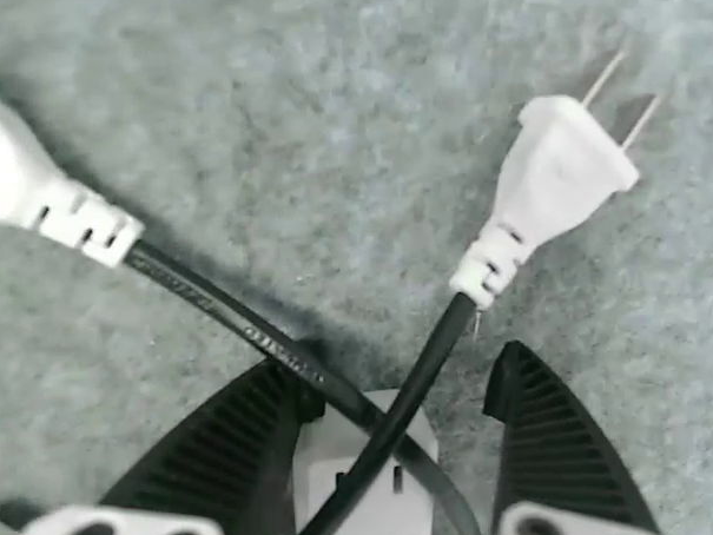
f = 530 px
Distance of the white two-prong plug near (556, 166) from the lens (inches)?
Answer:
4.0 in.
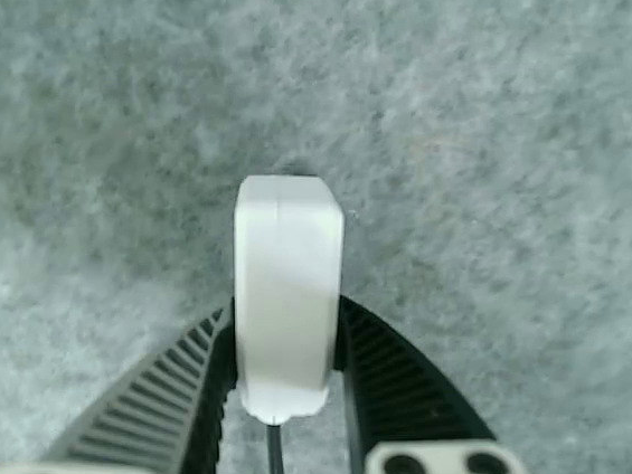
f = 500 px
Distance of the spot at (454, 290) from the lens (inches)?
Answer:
5.6 in.
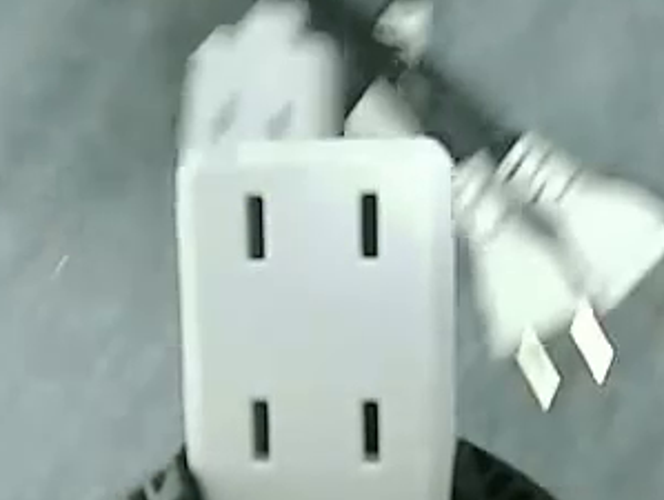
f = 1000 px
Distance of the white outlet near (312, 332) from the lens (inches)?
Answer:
4.2 in.
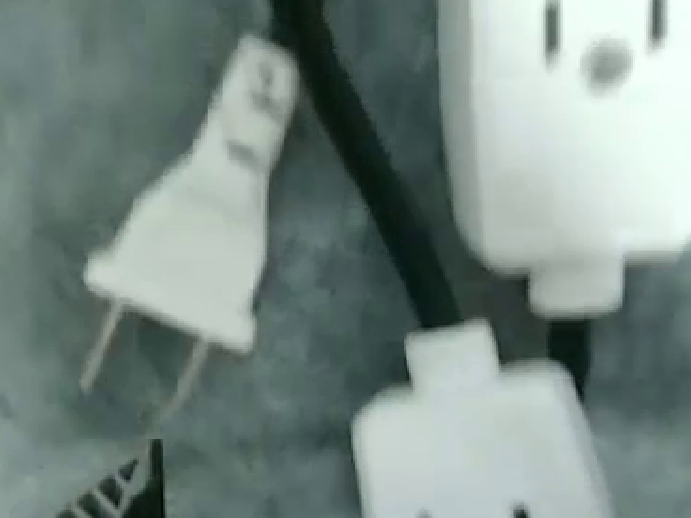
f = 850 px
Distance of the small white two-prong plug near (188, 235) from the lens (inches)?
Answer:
4.3 in.
